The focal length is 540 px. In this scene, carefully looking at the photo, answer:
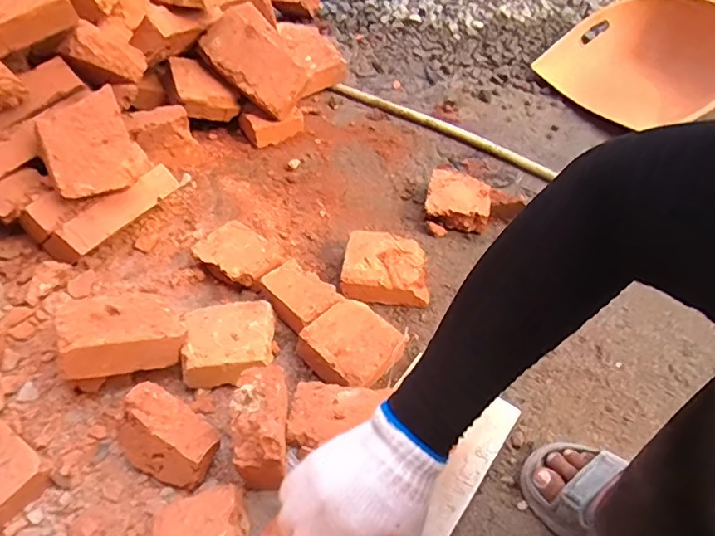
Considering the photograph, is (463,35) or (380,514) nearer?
(380,514)

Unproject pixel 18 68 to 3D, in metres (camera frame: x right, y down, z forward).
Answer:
(-0.490, -0.290, 0.805)

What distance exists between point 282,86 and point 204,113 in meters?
0.162

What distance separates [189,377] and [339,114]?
2.243 ft

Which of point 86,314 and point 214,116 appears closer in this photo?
point 86,314

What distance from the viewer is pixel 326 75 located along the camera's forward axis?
1.180 meters

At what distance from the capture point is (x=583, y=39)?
1333 millimetres

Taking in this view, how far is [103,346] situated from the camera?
2.082ft

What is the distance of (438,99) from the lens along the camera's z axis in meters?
1.209

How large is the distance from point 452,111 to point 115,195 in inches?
28.00

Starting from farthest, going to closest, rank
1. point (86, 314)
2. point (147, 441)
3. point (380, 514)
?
point (86, 314) → point (147, 441) → point (380, 514)

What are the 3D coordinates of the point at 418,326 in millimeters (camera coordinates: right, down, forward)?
(90, 87, 794)

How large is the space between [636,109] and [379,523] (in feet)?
4.313

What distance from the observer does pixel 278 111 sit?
3.352 ft

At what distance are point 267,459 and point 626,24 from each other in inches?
57.19

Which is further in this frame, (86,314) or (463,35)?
(463,35)

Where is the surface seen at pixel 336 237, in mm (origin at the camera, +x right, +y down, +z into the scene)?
(-34, -51, 907)

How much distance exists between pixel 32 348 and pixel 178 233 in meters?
0.267

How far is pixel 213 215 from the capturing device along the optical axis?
941mm

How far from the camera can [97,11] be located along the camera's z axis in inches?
31.55

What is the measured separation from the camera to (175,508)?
572mm

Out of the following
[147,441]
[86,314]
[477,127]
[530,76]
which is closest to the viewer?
[147,441]

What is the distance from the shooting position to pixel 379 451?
412 millimetres
